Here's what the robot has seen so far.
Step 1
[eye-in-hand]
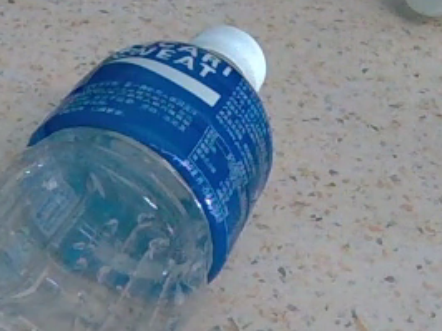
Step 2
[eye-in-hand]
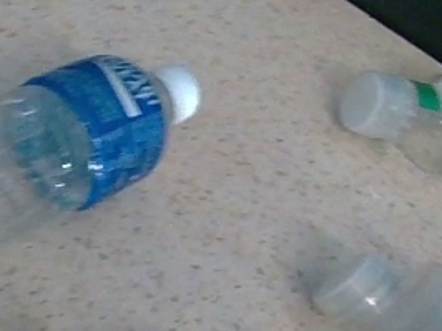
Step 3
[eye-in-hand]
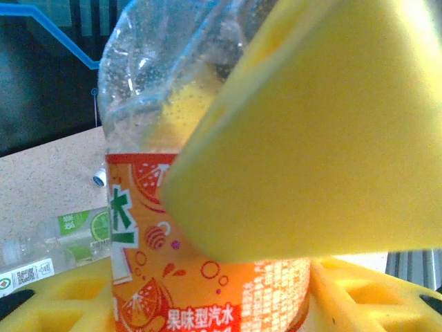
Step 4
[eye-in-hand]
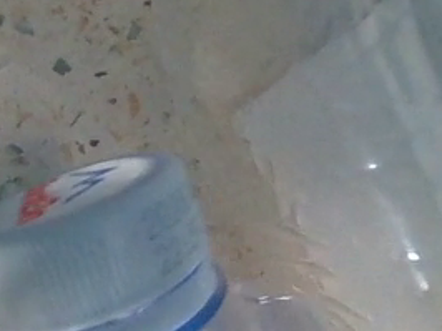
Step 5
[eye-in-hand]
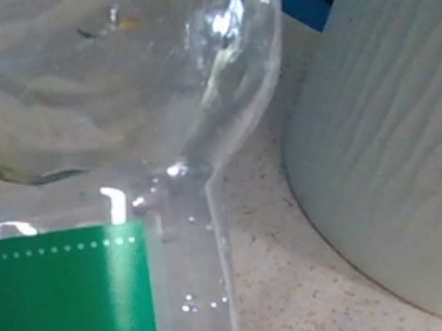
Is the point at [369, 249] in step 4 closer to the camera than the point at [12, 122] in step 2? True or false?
True.
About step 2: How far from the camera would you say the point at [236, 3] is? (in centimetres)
47.4
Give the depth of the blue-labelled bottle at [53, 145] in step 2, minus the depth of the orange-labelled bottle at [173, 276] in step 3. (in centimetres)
20.2
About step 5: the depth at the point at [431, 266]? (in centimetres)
35.3
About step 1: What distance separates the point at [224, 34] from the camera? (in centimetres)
22.5
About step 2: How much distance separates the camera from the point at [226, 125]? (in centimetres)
40.2
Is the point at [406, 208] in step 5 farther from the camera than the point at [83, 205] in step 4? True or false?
True.
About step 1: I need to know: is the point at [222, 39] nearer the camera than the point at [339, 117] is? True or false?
True.
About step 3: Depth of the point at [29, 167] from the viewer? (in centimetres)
51.1
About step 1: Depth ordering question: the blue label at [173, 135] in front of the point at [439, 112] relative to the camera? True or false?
True.
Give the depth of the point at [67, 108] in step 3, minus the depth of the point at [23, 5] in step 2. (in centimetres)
22.6
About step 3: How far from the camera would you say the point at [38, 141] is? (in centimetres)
57.5
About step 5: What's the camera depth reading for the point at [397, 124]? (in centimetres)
33.6
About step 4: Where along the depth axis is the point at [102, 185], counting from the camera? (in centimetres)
8.3
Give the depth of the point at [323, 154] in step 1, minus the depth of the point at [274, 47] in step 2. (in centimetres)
-20.5
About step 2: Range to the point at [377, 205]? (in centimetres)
43.4
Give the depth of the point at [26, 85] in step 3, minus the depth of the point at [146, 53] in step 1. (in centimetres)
32.3
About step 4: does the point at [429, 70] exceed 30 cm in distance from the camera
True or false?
False.
